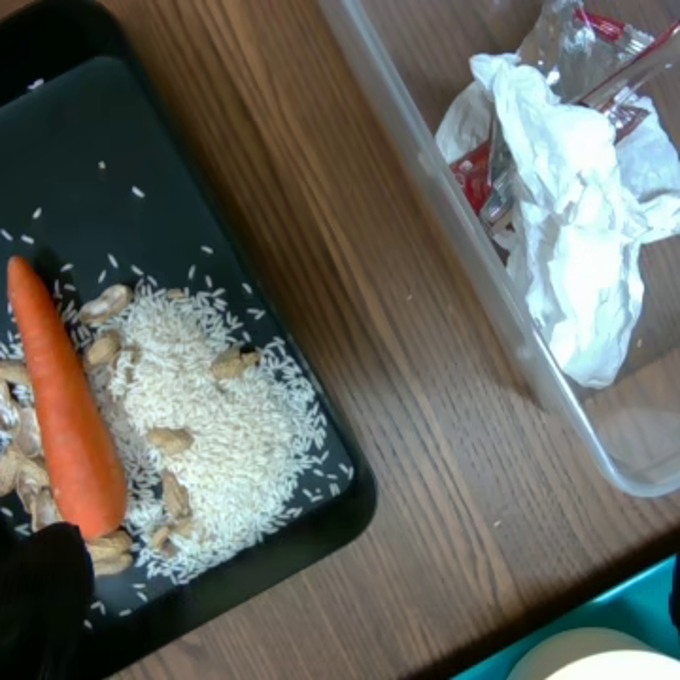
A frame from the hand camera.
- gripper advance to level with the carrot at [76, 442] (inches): 6.3
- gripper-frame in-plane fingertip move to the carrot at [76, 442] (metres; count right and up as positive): [-0.140, -0.092]
